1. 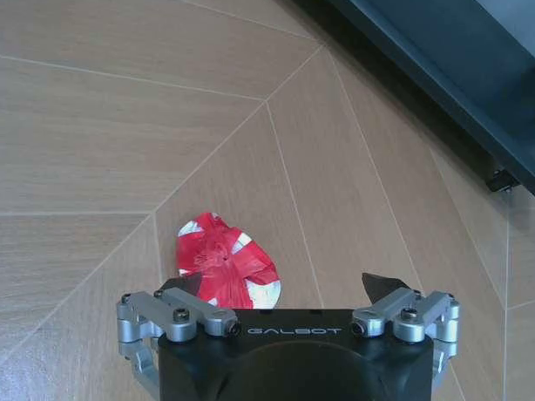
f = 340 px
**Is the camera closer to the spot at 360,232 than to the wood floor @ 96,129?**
no

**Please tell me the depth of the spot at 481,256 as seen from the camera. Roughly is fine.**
0.47 m

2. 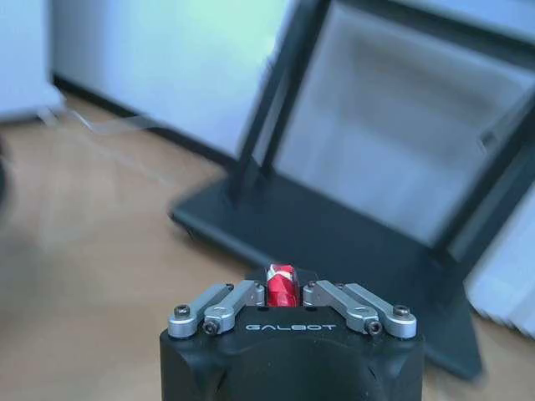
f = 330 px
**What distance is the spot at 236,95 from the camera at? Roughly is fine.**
1.05 m

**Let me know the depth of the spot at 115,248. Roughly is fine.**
0.70 m

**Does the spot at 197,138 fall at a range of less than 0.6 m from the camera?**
no

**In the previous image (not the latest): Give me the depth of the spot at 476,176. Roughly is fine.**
0.56 m

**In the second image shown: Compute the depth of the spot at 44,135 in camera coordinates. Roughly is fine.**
1.01 m

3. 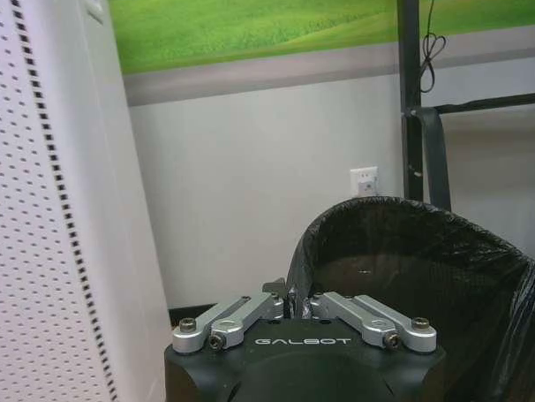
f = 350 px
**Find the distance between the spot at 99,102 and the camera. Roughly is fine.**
0.60 m

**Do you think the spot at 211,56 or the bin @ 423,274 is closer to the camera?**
the bin @ 423,274

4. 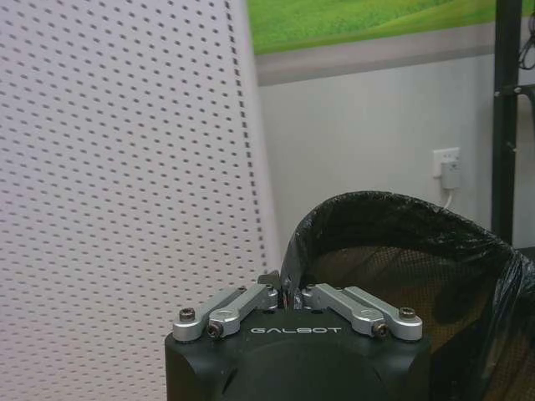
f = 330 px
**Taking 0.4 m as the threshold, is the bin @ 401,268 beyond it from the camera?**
no

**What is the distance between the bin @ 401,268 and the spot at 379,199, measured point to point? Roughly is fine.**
0.07 m

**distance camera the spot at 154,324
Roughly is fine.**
0.51 m

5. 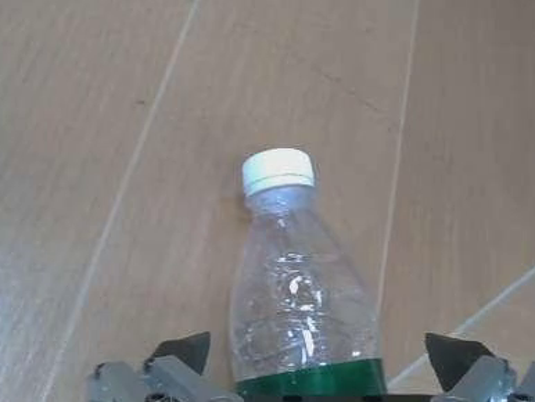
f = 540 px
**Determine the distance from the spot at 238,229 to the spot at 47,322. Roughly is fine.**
0.10 m

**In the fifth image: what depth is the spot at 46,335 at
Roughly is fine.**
0.22 m

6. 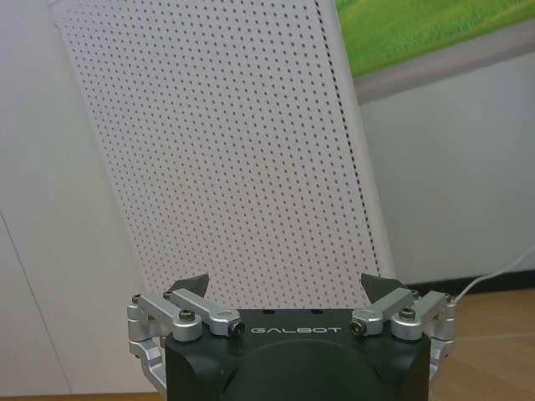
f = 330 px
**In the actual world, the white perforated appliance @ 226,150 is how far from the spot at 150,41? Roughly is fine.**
0.26 m

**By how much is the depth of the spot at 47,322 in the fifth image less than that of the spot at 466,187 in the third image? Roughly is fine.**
0.84 m

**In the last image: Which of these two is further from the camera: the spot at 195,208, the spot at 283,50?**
the spot at 195,208

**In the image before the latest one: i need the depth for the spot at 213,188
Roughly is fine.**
0.28 m

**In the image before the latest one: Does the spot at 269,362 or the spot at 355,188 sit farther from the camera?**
the spot at 355,188

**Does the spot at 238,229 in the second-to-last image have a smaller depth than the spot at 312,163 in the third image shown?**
yes

